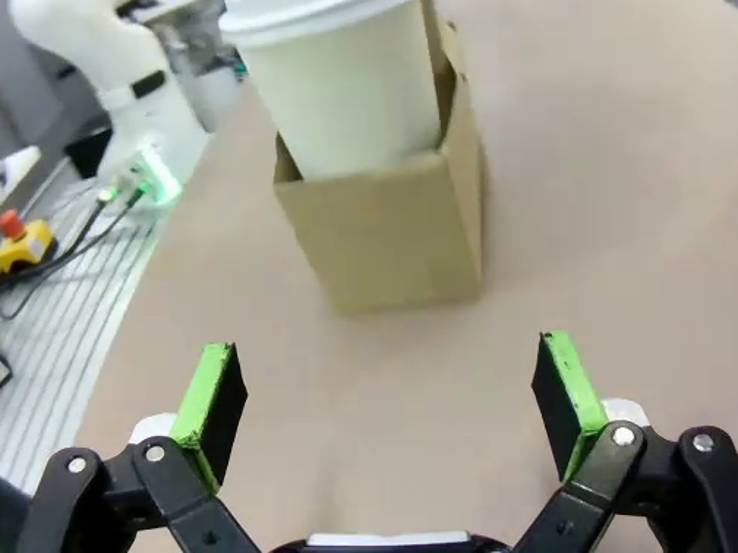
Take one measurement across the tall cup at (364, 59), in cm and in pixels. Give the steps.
Actual size: about 7.1 cm
Opposite edges: (260, 93), (426, 40)
Size in pixels = sqrt((426 - 260)^2 + (93 - 40)^2) = 174 px
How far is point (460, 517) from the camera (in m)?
0.185
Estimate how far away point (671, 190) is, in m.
0.284
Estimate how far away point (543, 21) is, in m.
0.546
